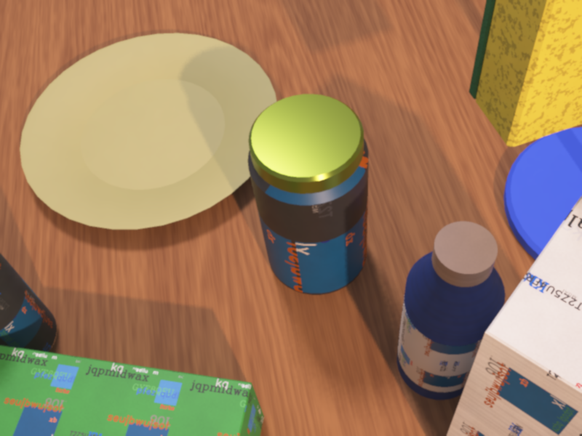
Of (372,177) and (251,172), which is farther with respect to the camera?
(372,177)

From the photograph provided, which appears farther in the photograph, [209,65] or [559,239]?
[209,65]

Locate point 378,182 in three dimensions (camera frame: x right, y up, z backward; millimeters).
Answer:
(69, 28, -531)

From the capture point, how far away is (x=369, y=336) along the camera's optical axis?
460 mm

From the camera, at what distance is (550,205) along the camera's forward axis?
1.607ft

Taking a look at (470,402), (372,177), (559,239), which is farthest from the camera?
(372,177)

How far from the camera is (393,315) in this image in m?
0.467

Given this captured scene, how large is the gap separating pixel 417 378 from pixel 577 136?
24.3cm

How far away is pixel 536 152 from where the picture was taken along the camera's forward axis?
51.8cm

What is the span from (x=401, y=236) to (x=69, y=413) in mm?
259

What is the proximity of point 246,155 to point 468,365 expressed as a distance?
0.246 metres

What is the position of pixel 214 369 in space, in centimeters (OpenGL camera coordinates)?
(-5.1, -10.3, -45.5)

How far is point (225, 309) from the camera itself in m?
0.480

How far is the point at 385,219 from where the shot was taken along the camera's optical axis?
51.2 centimetres

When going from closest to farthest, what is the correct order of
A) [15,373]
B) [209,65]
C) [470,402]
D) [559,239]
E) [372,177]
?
1. [559,239]
2. [470,402]
3. [15,373]
4. [372,177]
5. [209,65]

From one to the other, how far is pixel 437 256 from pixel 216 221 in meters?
0.238

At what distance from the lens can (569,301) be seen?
0.261 m

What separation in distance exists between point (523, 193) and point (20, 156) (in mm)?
414

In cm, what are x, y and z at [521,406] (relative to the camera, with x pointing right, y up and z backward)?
(9.7, -7.9, -28.3)

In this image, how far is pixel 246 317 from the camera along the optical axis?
47.5 centimetres

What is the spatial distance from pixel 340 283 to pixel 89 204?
0.209m

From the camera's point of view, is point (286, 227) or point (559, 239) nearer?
point (559, 239)

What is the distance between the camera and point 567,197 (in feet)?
1.616
